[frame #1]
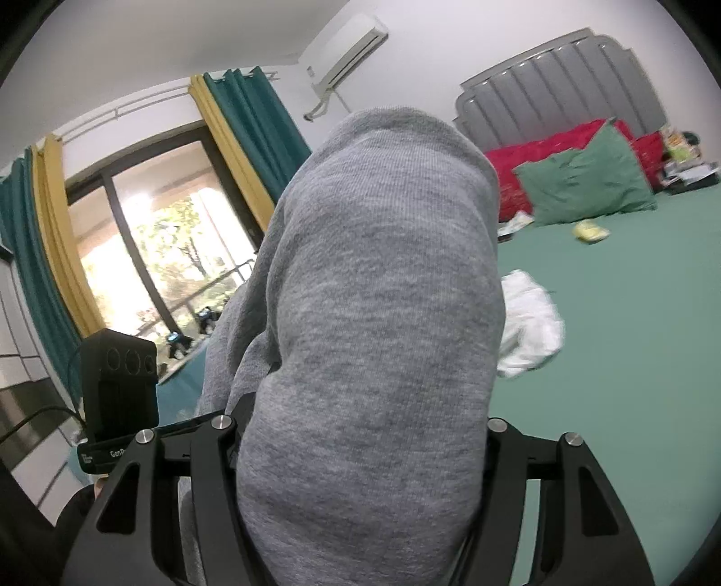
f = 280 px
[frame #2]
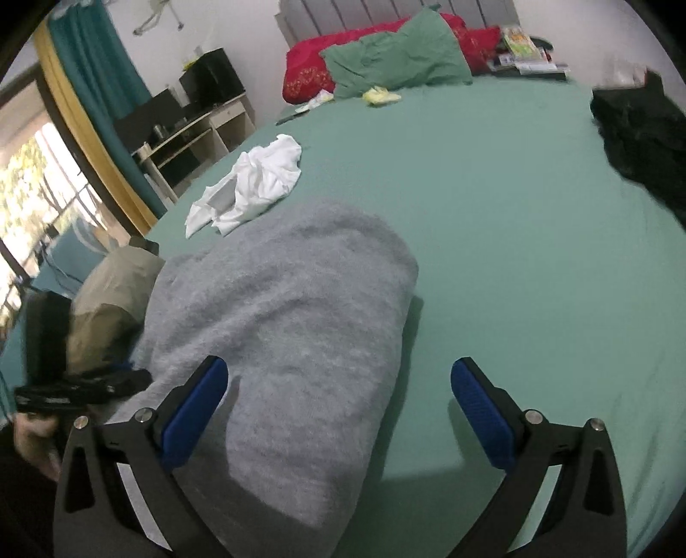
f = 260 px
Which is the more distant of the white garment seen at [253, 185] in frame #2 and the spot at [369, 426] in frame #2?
The white garment seen at [253, 185] in frame #2
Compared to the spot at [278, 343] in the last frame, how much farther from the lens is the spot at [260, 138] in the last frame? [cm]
Around 75.1 centimeters
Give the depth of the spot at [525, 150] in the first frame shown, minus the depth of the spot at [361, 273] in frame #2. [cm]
94.4 centimeters
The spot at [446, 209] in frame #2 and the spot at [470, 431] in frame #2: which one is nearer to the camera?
The spot at [470, 431] in frame #2
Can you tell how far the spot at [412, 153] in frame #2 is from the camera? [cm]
Around 35.2 centimeters
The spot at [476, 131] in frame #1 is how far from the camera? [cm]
Around 139.0 centimeters
